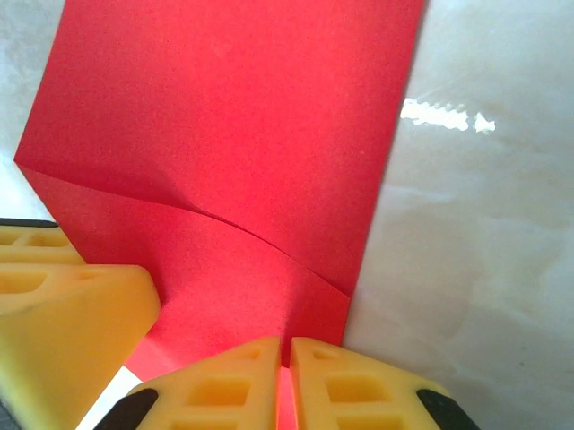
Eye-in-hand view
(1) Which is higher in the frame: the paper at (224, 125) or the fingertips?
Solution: the paper at (224, 125)
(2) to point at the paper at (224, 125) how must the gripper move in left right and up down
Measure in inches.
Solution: left: 1 inch / up: 2 inches
